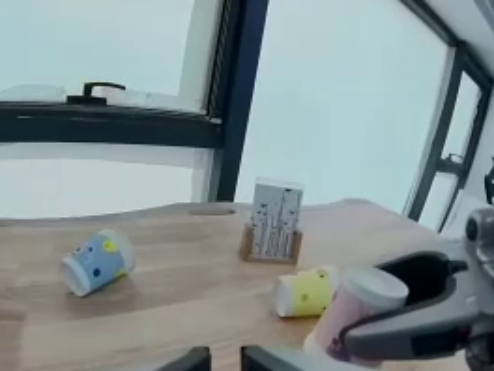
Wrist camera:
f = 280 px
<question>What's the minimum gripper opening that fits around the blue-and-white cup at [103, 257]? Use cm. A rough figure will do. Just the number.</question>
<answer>6</answer>
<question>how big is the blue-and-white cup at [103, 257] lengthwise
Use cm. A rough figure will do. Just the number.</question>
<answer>10</answer>
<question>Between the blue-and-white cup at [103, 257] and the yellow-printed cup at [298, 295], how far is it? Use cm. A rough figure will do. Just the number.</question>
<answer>25</answer>
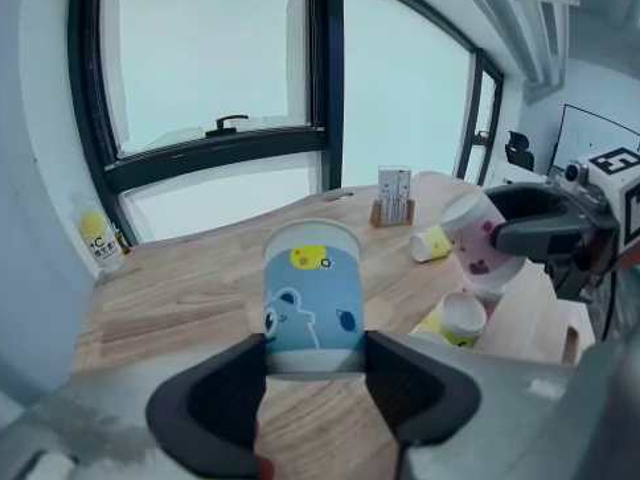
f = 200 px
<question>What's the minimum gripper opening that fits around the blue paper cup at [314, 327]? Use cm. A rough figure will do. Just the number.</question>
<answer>5</answer>
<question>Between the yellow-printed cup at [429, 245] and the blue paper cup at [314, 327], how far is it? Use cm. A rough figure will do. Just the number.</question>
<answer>32</answer>
